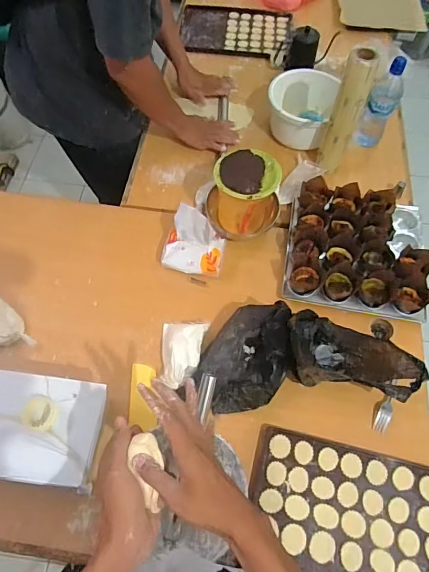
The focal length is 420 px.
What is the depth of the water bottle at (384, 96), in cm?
105.6
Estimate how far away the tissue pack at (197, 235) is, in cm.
91.4
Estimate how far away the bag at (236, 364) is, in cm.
80.0
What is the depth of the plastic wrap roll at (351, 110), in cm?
97.5
